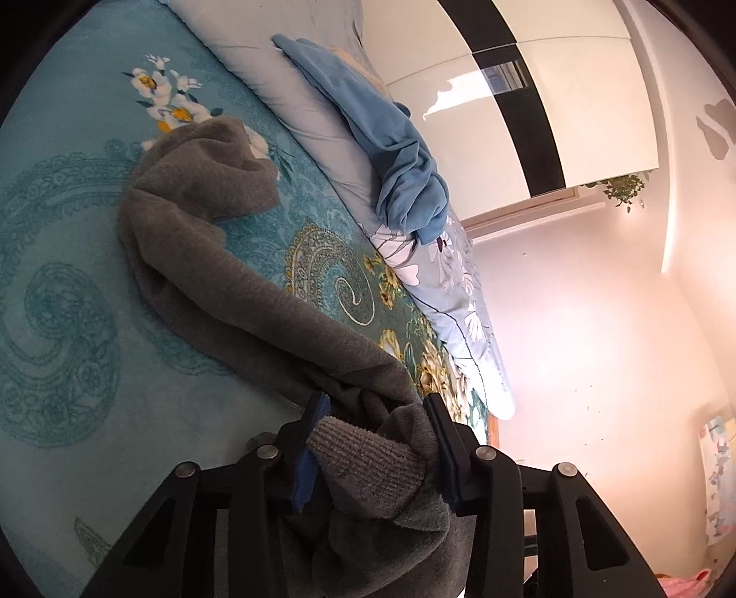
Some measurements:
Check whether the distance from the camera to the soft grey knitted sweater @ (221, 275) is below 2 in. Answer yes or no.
no

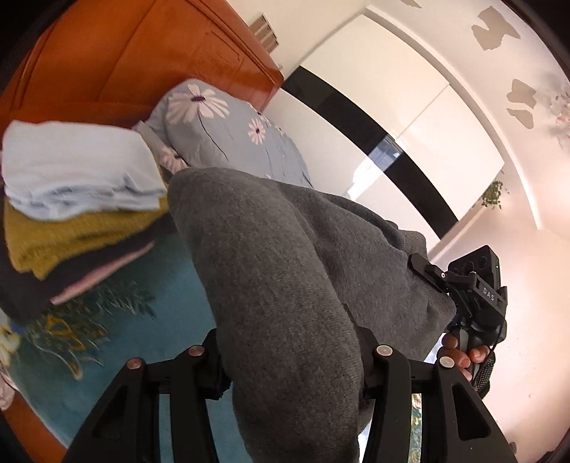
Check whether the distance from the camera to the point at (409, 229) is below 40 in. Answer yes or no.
no

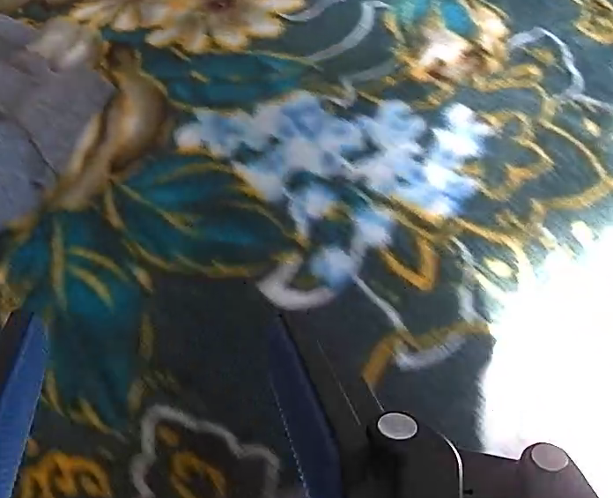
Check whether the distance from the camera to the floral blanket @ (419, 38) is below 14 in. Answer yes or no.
yes

